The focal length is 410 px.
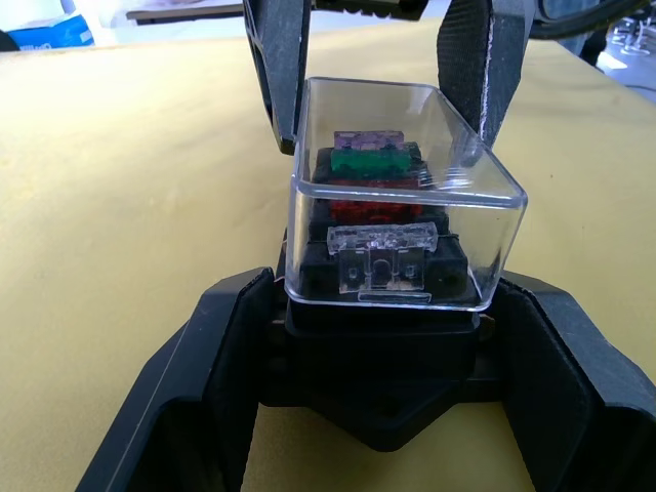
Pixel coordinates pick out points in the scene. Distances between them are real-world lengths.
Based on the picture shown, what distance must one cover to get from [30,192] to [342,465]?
7.15 inches

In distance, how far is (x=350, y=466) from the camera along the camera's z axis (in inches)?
3.30

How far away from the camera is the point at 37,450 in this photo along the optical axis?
88 millimetres

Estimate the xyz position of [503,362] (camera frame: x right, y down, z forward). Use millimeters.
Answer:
(35, 24, 80)

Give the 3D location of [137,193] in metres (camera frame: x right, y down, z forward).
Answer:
(-0.081, -0.021, 0.173)

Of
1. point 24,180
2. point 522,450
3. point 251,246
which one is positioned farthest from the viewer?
point 24,180

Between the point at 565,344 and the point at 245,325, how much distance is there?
0.053 meters

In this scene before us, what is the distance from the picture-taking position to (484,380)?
79 millimetres

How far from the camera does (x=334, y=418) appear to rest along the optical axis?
0.076 meters

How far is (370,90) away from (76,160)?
0.175 m

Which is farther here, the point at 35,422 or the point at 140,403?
the point at 35,422

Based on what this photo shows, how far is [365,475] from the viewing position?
0.083m

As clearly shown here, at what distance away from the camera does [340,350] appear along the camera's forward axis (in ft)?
0.244

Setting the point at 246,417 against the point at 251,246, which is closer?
the point at 246,417

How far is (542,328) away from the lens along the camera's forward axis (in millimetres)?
67

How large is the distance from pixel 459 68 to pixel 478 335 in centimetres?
6.7

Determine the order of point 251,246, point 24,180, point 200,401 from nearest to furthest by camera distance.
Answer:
point 200,401 < point 251,246 < point 24,180

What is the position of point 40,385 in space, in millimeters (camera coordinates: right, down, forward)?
(-72, 36, 100)

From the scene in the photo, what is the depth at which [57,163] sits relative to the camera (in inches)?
7.94

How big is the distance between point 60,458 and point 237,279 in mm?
55

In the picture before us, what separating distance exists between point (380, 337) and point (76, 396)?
0.254 ft

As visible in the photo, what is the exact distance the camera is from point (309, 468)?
0.084m

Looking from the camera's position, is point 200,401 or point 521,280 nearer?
point 200,401
